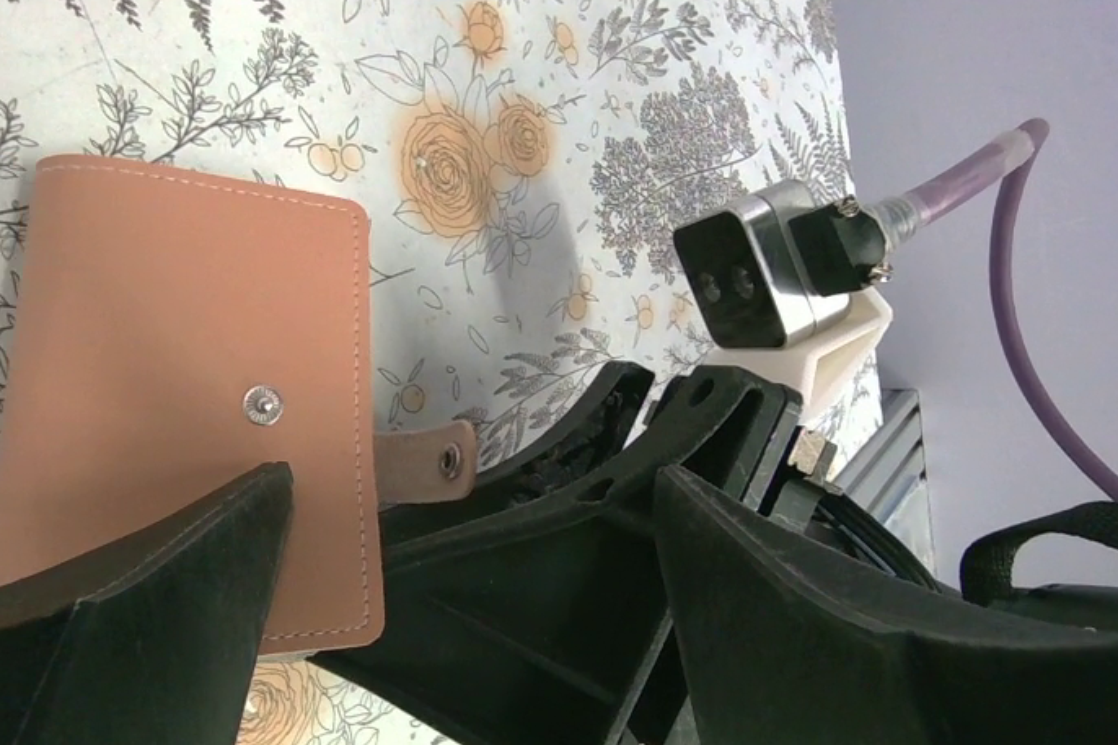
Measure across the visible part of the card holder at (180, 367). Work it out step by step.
Real size ≈ 10.5 cm
Edge pixels: (8, 374), (477, 457)
Size in pixels = √((477 − 8)² + (457 − 374)²) = 476 px
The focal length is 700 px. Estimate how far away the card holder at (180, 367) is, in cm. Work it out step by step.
Depth = focal length × real size ÷ size in pixels = 700 × 10.5 ÷ 476 = 15.4 cm
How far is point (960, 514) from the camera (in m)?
0.568
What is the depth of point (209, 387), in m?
0.147
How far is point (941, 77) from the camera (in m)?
0.462
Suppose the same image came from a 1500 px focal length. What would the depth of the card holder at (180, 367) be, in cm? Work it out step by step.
Depth = focal length × real size ÷ size in pixels = 1500 × 10.5 ÷ 476 = 33.1 cm
